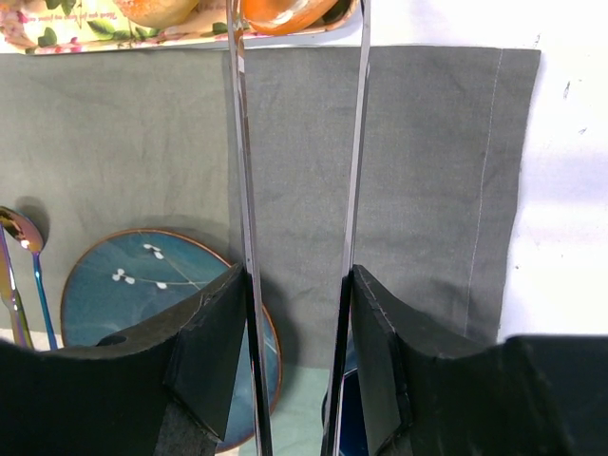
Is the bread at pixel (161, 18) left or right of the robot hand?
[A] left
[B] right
A
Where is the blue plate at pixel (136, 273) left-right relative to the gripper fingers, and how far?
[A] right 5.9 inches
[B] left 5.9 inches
B
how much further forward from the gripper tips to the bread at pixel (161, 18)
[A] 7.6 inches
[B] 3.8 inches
A
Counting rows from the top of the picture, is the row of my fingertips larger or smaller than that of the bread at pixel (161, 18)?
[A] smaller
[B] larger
B
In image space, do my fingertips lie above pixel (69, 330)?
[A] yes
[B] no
A
